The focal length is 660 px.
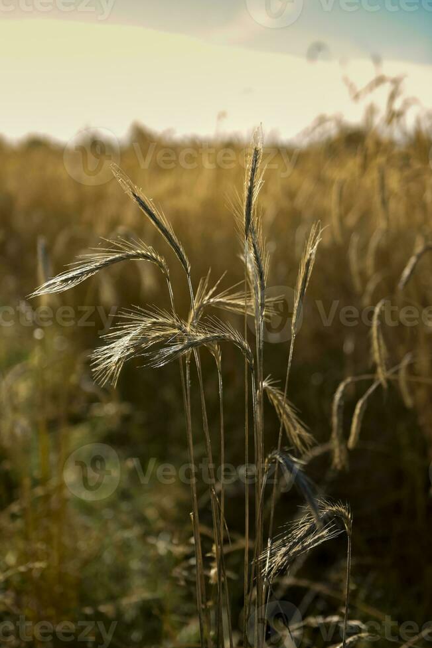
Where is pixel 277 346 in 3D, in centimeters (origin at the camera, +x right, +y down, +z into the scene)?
(27, 10, 293)

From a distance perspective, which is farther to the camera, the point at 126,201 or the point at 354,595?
the point at 126,201

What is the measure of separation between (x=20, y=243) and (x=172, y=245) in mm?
3949

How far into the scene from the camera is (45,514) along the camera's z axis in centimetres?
160

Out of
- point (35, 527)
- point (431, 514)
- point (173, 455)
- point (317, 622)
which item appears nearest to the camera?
point (317, 622)

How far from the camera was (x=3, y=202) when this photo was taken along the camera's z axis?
5.21 metres

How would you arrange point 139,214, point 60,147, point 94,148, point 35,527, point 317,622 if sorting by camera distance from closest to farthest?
1. point 317,622
2. point 35,527
3. point 139,214
4. point 94,148
5. point 60,147

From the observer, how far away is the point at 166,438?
2703 mm

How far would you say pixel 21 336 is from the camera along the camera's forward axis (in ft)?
11.7

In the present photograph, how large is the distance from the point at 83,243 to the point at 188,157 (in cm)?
154

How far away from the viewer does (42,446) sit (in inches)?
58.4

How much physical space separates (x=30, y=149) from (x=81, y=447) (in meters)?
9.57

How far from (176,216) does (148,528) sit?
6.80 ft

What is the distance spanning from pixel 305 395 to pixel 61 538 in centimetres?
127

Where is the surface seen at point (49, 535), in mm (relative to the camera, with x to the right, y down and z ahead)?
(-401, 508, 1582)

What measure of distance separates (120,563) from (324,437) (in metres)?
0.94

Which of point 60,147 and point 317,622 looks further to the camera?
point 60,147

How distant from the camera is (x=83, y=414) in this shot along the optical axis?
2.99m

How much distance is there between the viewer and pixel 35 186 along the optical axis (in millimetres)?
5415

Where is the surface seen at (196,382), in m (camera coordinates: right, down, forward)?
(-0.09, 0.27, 3.02)

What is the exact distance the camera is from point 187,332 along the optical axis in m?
0.74

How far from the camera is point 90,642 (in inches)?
57.0

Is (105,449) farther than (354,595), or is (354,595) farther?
(105,449)
